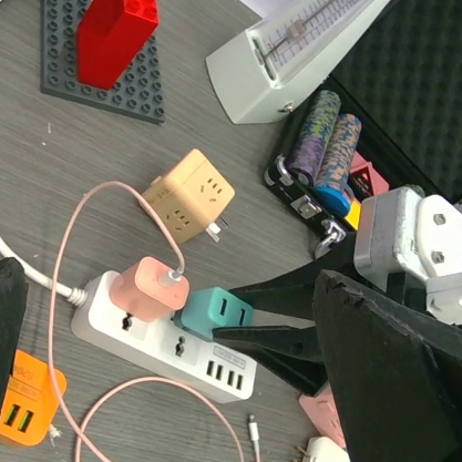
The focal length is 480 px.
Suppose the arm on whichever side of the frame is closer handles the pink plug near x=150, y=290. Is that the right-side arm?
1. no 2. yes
1.
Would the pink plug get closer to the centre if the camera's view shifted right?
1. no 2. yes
1.
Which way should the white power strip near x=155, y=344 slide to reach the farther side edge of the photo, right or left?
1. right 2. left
1.
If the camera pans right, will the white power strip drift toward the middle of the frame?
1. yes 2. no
2.
